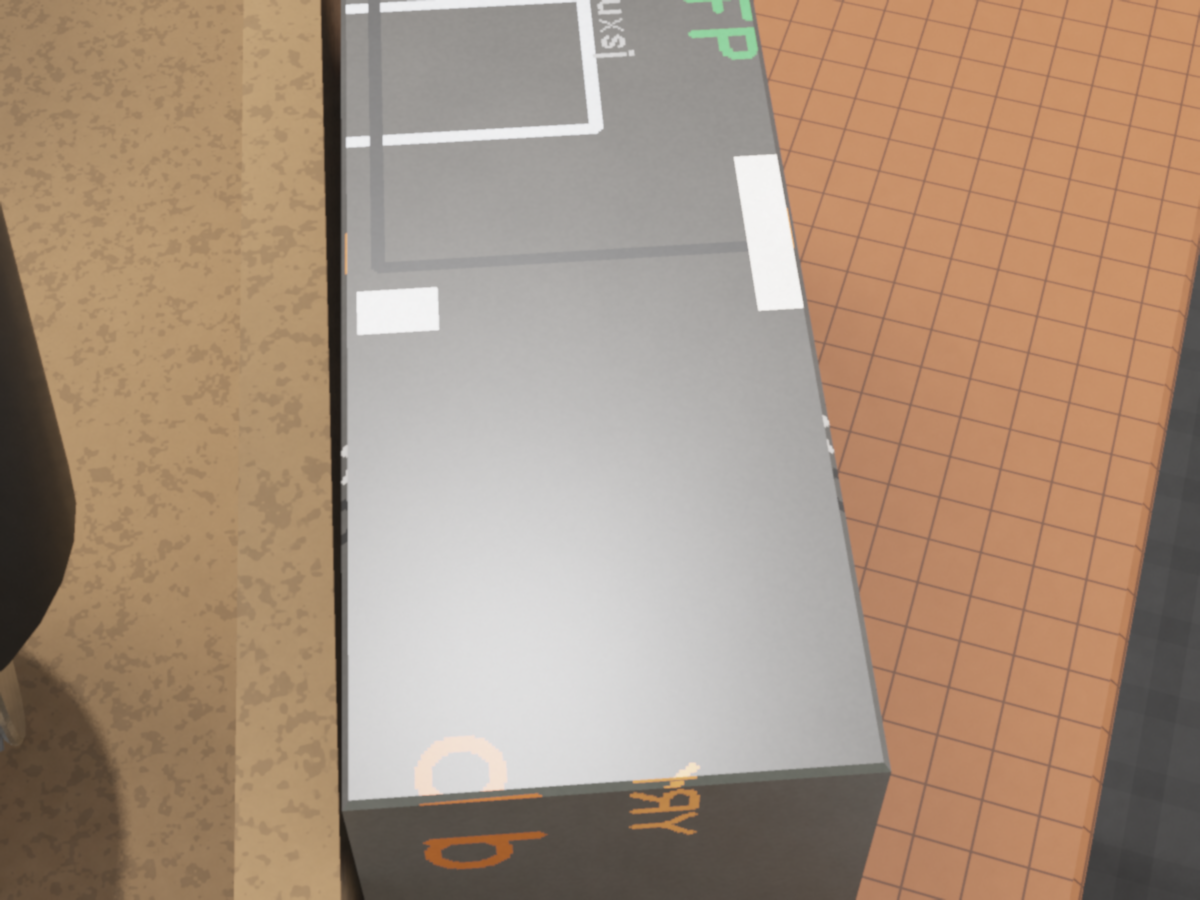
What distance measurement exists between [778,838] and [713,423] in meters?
0.050

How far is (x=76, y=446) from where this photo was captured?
0.341 metres

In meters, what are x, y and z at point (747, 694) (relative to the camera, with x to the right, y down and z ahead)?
(0.016, 0.027, 0.214)

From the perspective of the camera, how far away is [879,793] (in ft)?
0.702

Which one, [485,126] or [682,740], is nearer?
[682,740]

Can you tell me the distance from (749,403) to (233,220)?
0.166 meters

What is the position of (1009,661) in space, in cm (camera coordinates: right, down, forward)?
(6.8, 3.5, 32.3)

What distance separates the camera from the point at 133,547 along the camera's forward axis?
32.9 cm

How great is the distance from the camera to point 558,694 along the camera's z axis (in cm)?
21.4

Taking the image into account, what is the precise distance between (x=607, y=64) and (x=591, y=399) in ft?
0.190

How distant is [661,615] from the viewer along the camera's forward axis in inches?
8.65

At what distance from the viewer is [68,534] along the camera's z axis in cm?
26.5

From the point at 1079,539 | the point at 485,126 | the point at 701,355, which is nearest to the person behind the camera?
the point at 701,355

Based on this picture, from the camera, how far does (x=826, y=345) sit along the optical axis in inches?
14.21

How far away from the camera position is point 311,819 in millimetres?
223

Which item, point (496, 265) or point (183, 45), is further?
point (183, 45)

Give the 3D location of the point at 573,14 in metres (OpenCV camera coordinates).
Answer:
(-0.004, -0.062, 0.276)

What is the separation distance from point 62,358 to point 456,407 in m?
0.141

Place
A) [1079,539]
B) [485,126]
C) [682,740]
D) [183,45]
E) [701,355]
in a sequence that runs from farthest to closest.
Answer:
[183,45]
[1079,539]
[485,126]
[701,355]
[682,740]

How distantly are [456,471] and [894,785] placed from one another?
0.372 feet

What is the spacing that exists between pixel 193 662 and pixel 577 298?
10.9 cm

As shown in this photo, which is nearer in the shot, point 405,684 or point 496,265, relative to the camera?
point 405,684

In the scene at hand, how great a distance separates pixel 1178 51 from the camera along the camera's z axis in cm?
40.6
